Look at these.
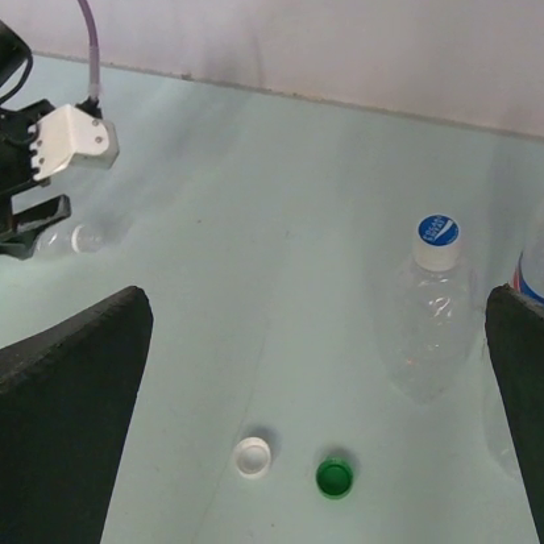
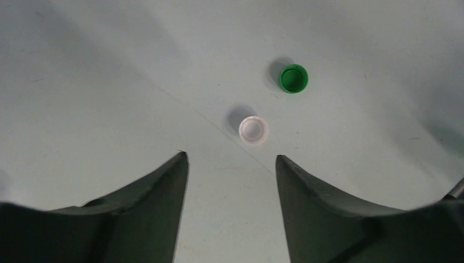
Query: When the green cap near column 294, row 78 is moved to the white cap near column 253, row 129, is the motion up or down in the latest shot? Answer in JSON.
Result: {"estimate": "down"}
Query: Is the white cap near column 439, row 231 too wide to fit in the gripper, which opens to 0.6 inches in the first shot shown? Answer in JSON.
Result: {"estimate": true}
